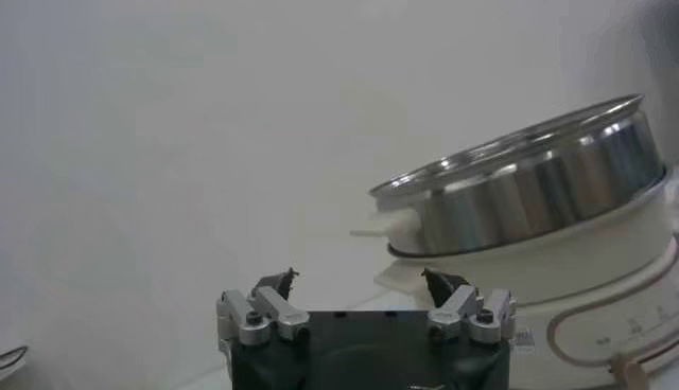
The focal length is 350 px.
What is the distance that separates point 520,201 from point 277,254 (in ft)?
1.60

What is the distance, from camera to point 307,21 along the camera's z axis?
0.66 metres

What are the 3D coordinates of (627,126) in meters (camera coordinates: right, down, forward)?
(0.228, -0.056, 0.275)

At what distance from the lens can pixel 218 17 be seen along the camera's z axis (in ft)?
2.04

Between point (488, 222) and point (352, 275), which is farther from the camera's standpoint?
point (352, 275)

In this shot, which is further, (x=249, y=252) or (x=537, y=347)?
(x=249, y=252)

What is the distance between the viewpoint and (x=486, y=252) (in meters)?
0.28

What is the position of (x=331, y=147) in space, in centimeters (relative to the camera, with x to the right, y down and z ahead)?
(-1.9, -9.5, 68.5)

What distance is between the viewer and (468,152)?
1.733 ft

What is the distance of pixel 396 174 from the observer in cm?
71.6

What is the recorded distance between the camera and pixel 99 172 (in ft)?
1.97

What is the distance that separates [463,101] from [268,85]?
1.330 ft

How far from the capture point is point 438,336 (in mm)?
150

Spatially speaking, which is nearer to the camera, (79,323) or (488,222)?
(488,222)

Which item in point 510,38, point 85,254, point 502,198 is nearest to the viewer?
point 502,198

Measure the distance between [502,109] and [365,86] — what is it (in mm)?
317

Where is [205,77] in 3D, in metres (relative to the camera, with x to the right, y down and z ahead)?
(-0.245, -0.213, 0.625)

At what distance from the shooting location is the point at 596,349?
289mm

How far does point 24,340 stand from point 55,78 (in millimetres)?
448

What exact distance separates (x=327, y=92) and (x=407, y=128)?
180 millimetres

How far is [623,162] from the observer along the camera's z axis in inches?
10.75

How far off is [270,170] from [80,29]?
38.7cm

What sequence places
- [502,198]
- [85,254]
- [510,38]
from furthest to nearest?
[510,38], [85,254], [502,198]
